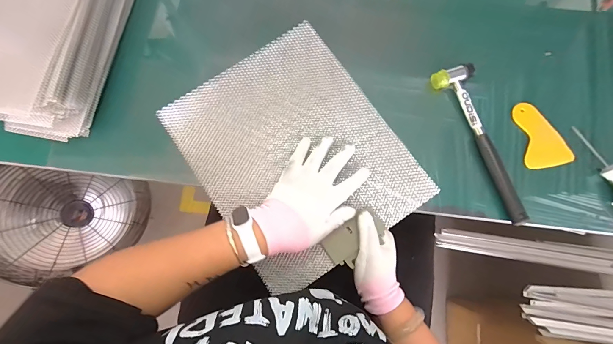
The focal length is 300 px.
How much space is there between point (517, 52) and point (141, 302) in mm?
866

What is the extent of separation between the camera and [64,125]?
425mm

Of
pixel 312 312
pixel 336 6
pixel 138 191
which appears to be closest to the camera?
pixel 312 312

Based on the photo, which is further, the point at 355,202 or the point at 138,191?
the point at 138,191

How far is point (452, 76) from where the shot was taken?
447 mm

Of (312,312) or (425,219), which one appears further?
(425,219)

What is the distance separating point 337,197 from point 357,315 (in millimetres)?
149

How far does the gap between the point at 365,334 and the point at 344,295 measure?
0.896ft

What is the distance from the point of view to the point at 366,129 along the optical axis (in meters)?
0.449

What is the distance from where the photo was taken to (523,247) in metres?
0.612

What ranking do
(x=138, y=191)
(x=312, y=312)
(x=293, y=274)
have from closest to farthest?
(x=312, y=312) → (x=293, y=274) → (x=138, y=191)

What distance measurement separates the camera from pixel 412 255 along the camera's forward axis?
0.606 metres

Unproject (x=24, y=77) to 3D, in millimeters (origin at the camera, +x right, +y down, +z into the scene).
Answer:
(-415, -139, 442)

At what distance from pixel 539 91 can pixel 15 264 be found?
1.351 m

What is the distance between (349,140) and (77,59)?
393 mm

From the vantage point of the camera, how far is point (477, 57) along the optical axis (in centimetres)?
75.7

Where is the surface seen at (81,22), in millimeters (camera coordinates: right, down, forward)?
(-310, -206, 412)

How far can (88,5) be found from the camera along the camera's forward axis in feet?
1.369

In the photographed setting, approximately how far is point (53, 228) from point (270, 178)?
778 millimetres

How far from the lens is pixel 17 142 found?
46.5cm

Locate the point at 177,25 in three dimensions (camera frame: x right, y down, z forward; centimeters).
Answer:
(-31.7, -36.1, 73.9)

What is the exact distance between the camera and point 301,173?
0.416 meters

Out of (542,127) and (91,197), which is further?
(91,197)
